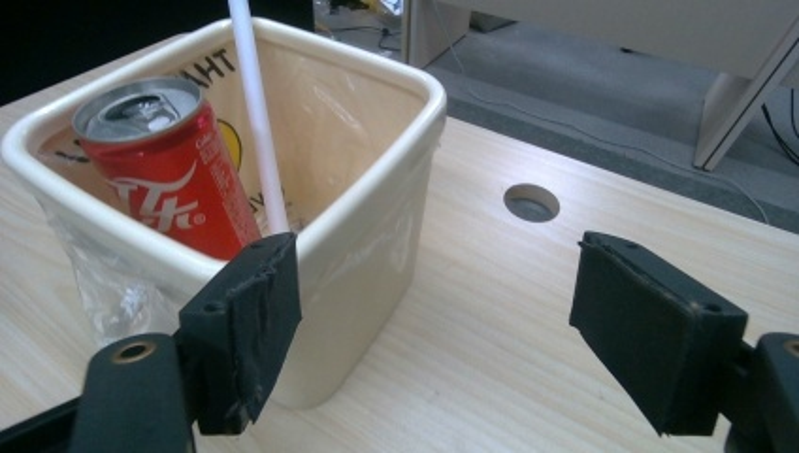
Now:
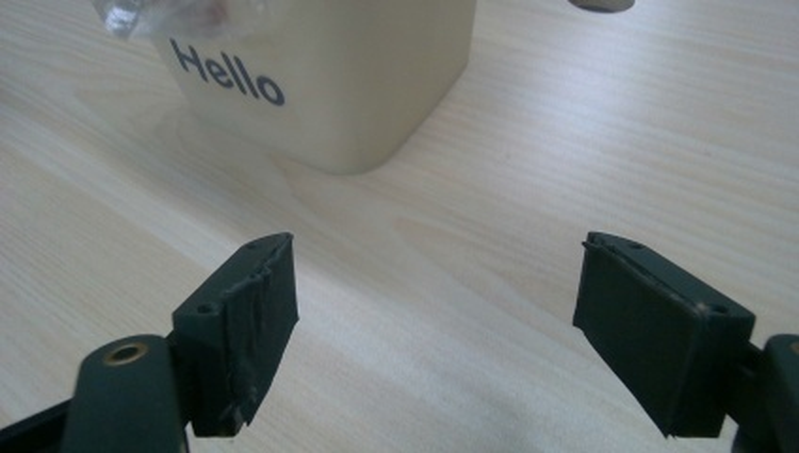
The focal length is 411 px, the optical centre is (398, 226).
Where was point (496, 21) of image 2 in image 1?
[442, 225]
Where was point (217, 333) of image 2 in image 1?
on the gripper
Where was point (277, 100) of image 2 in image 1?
hidden
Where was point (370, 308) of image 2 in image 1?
out of view
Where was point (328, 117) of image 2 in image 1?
[280, 386]
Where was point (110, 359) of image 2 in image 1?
on the gripper
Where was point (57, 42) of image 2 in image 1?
[45, 222]
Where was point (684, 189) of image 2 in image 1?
[580, 439]
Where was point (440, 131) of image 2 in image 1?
[382, 359]
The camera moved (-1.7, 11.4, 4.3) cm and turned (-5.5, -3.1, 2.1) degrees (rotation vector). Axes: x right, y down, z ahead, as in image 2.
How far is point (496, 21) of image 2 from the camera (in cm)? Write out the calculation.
Match in image 1: (442, 225)
Lens distortion: small
Corrected for the turn = (442, 225) rotated by (5.5, 3.1, -2.1) degrees = (464, 183)
Shift in y = 183 - 21 = 162 px
Pixels from centre = 183 - 226 = -43 px
Depth = (focal length * move down - pixels from centre * move ahead) / shift = (411 * 11.4 - (-43) * 4.3) / 162 = (4685.4 - (-184.9)) / 162 = 4870.3 / 162 = 30.1 cm
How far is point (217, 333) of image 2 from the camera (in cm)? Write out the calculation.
Match in image 1: it moves with the camera, so can't triangulate
Estimated depth ≈ 6.4 cm
